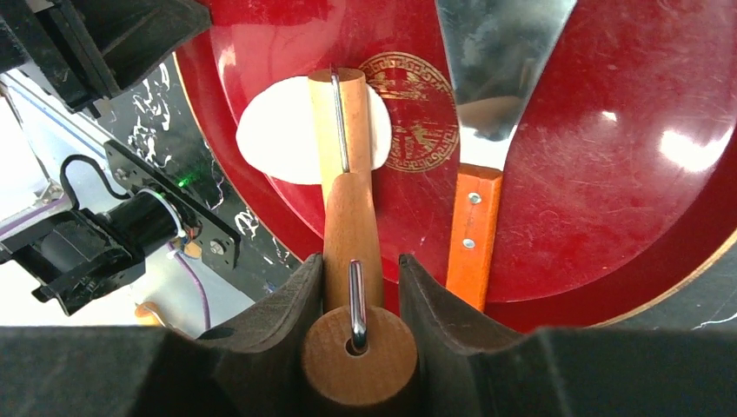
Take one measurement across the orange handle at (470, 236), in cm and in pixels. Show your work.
Physical size ~ 2.4 cm
Endpoints: (451, 234), (493, 240)
Apparent size = sqrt((493 - 451)**2 + (240 - 234)**2) = 42 px
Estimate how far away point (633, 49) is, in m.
0.143
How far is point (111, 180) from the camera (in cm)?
48.0
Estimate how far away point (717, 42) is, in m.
0.130
